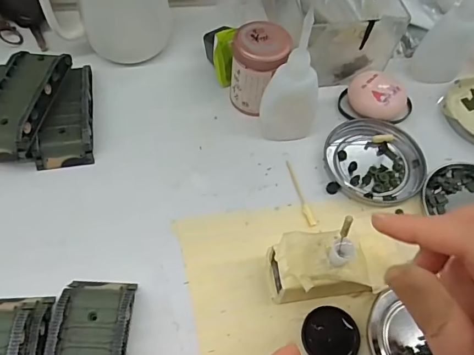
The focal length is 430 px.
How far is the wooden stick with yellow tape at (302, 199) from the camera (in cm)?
32.8
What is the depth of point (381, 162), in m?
0.341
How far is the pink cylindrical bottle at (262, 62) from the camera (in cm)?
35.1
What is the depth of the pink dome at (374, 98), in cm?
36.9
